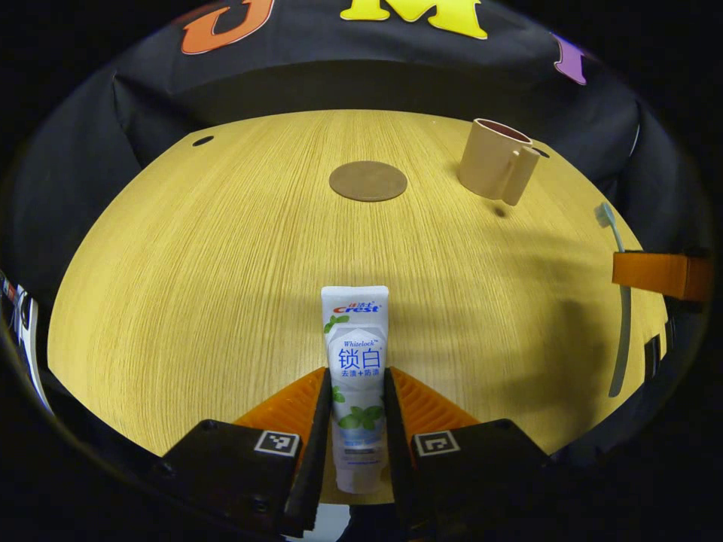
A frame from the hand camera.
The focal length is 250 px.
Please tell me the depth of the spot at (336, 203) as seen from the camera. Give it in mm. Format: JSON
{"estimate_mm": 234}
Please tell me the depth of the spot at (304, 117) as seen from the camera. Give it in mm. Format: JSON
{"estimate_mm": 419}
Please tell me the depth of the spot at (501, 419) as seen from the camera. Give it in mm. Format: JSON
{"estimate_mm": 64}
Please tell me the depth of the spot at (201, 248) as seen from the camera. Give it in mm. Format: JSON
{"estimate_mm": 198}
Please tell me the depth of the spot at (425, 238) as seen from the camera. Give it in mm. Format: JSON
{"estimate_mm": 209}
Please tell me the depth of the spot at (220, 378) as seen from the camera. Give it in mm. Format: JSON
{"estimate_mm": 133}
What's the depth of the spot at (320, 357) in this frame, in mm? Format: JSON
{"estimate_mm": 147}
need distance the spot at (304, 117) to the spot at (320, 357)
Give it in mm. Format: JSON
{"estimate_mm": 533}
